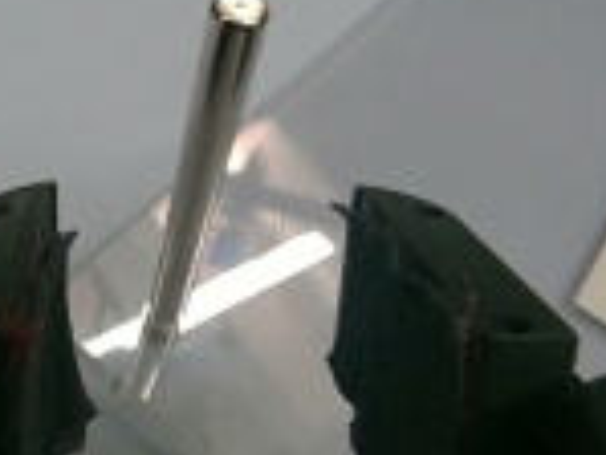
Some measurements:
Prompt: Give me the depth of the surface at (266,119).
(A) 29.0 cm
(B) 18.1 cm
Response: B

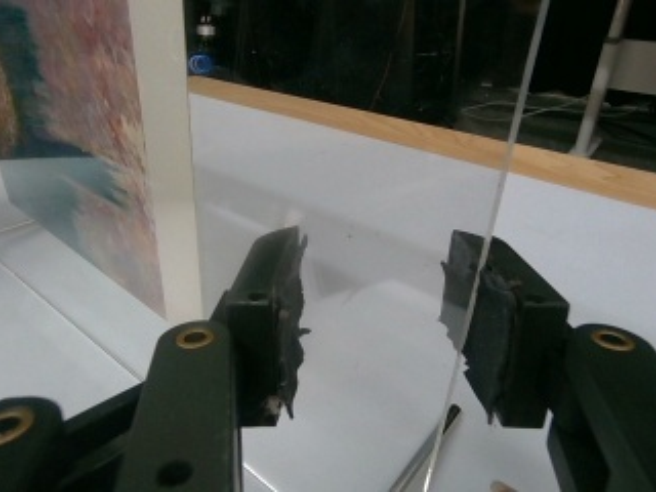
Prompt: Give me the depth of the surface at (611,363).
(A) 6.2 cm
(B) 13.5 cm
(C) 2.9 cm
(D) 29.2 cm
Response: A

